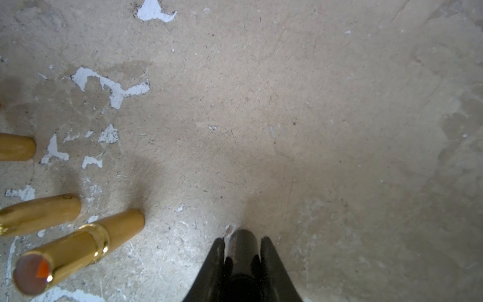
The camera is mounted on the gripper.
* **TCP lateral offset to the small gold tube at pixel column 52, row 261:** 8 centimeters to the left
